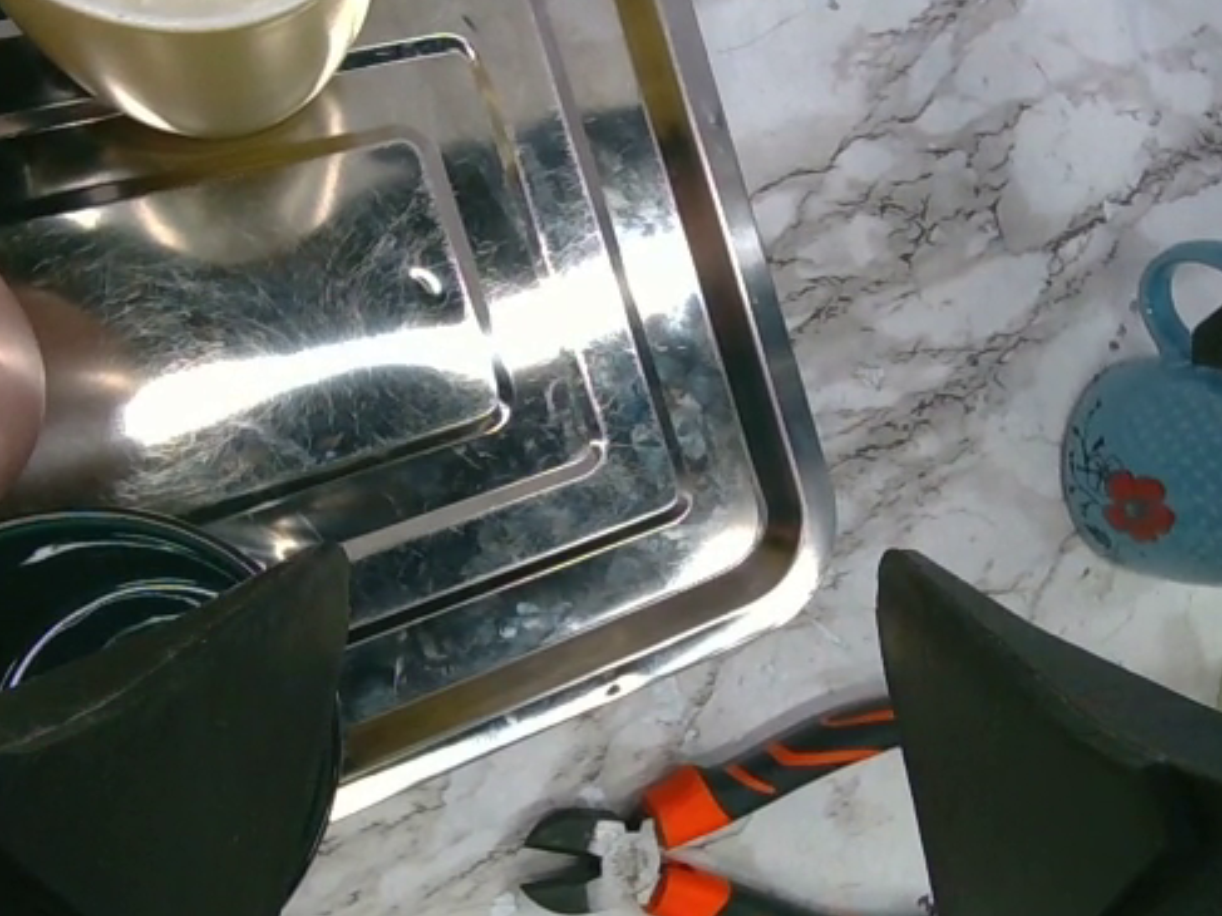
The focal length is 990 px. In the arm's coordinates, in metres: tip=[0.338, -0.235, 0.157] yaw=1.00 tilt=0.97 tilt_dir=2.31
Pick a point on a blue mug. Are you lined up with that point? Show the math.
Blue mug: at (1203, 473)
Where the gripper would land, going straight down: (456, 535)
Gap right in the image ≈ 0.222 m
Gap up in the image ≈ 0.019 m
Image right, in the arm's axes = (cos(yaw), sin(yaw)) = (cos(1.00), sin(1.00)) = (0.540, 0.841)
Image up, in the arm's axes = (-sin(yaw), cos(yaw)) = (-0.841, 0.540)
Move = gap right · image right + gap up · image up = 0.222 · (0.540, 0.841) + 0.019 · (-0.841, 0.540) = (0.104, 0.197) m
Target = tip + move = (0.338, -0.235) + (0.104, 0.197) = (0.442, -0.038) m
Distance to move = √(0.104² + 0.197²) = 0.223 m
Lined up (within 0.02 m)? 0.223 ≥ 0.02, so no
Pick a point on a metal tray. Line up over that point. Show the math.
Metal tray: at (450, 327)
Where the gripper would land, going straight down: (456, 535)
Gap right in the image ≈ -0.002 m
Gap up in the image ≈ 0.059 m
Image right, in the arm's axes = (cos(yaw), sin(yaw)) = (cos(1.00), sin(1.00)) = (0.540, 0.841)
Image up, in the arm's axes = (-sin(yaw), cos(yaw)) = (-0.841, 0.540)
Move = gap right · image right + gap up · image up = -0.002 · (0.540, 0.841) + 0.059 · (-0.841, 0.540) = (-0.051, 0.030) m
Target = tip + move = (0.338, -0.235) + (-0.051, 0.030) = (0.287, -0.205) m
Distance to move = √((-0.051)² + 0.030²) = 0.059 m
Lined up before moving (within 0.02 m)? 0.059 ≥ 0.02, so no
